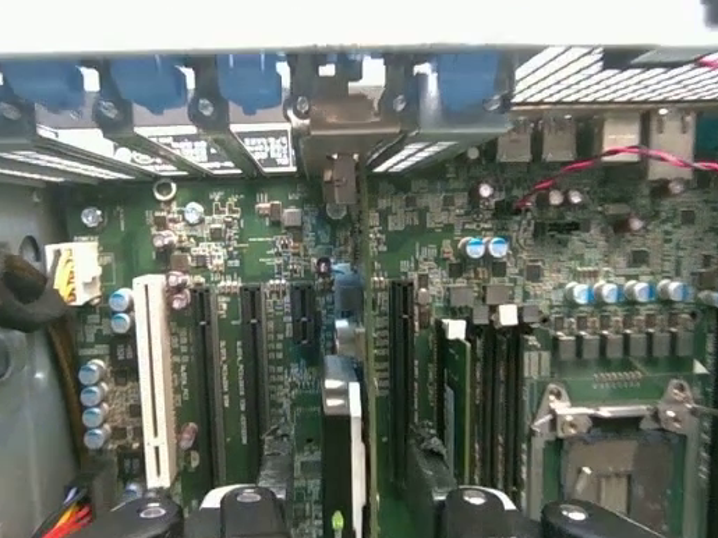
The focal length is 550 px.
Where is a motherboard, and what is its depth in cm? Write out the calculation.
Pixel: (531, 339)
Opposite edges: (86, 412), (713, 340)
Apparent size = √((713 - 86)² + (412 - 340)²) = 631 px
Physical size ≈ 27.1 cm
Depth = focal length × physical size / apparent size = 550 × 27.1 / 631 = 23.6 cm
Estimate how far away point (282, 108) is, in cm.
11.5
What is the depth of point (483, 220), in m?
0.230
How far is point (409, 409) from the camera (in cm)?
23.2
